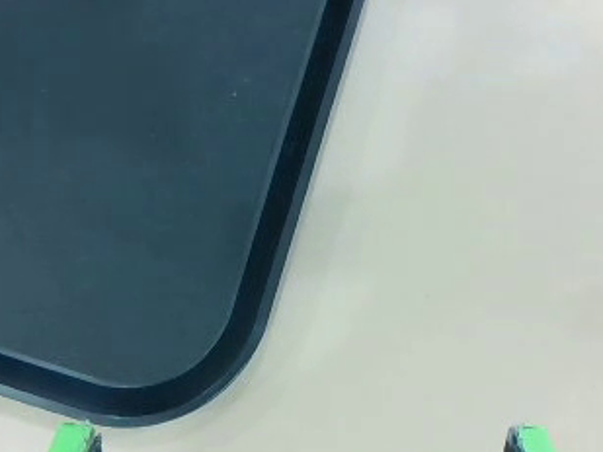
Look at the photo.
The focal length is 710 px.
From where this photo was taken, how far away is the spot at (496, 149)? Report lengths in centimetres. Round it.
It's about 32 centimetres away.
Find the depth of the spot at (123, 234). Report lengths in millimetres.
That's 286 millimetres.
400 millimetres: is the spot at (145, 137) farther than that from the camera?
nope
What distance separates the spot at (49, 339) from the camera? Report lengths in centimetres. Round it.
Estimated at 28 centimetres.
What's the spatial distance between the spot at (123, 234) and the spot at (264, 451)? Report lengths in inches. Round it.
The distance is about 4 inches.
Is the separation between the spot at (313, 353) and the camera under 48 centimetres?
yep
